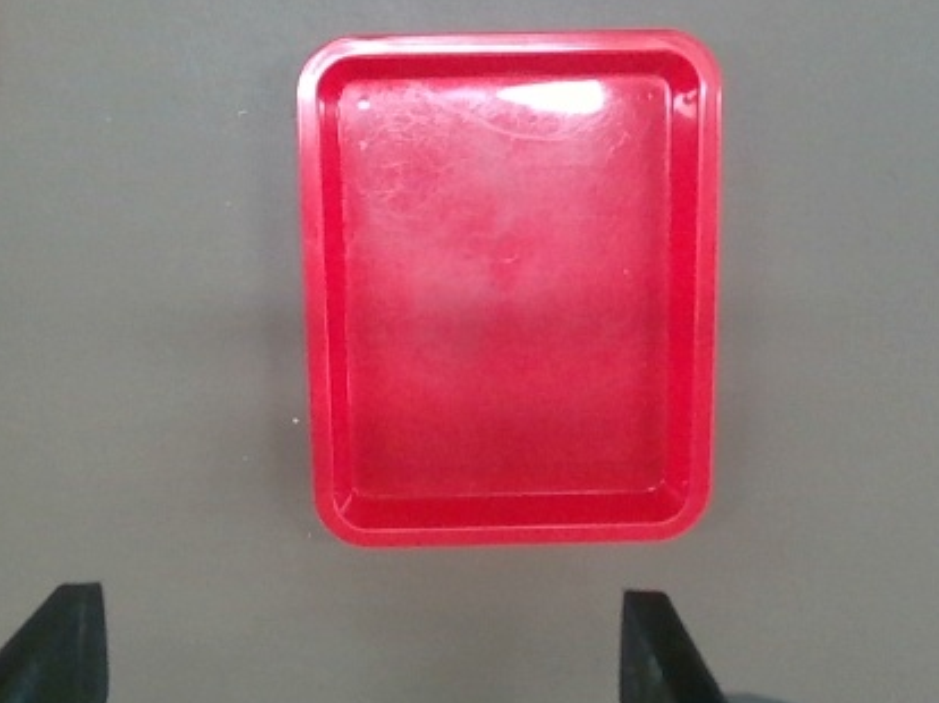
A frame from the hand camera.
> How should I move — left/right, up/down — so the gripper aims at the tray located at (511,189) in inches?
3 inches right and 3 inches up
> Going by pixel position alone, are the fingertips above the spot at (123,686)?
yes
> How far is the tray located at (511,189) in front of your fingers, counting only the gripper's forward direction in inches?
17 inches
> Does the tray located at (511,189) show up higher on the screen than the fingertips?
yes
